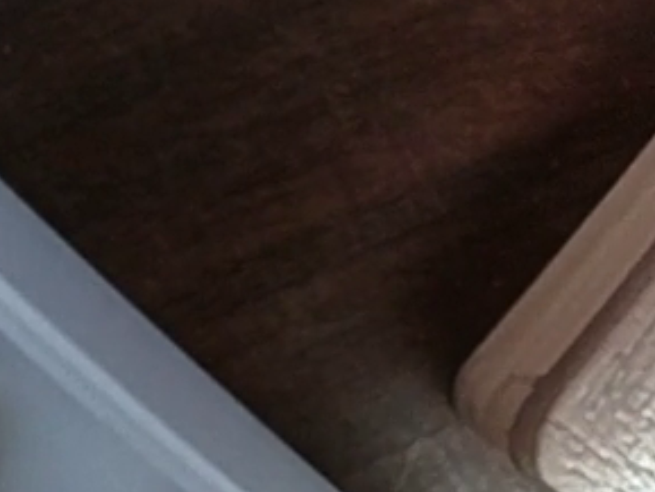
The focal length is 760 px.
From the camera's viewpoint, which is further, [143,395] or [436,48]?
[436,48]

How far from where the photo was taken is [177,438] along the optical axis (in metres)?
0.068

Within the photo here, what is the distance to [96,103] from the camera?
103mm

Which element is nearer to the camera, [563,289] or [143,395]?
[143,395]

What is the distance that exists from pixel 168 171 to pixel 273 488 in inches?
1.89

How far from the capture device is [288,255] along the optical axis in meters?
0.110

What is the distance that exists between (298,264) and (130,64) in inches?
1.48

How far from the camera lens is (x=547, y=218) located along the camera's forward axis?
11.8 centimetres

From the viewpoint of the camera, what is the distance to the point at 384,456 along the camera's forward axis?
0.116 metres

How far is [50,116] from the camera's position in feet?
0.335

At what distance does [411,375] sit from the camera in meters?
0.116

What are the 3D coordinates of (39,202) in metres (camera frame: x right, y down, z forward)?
(-0.041, -0.007, 0.103)

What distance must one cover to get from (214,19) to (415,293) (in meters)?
0.050

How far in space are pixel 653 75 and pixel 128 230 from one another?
89 millimetres

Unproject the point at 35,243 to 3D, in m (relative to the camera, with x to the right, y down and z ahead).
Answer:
(-0.035, -0.001, 0.086)

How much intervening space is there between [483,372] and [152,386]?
0.176ft

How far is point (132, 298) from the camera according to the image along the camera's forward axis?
106mm

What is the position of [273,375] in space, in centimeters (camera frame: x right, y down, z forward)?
(-0.8, 1.9, 11.1)

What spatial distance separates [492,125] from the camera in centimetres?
11.5

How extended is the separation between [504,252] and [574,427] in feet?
0.106
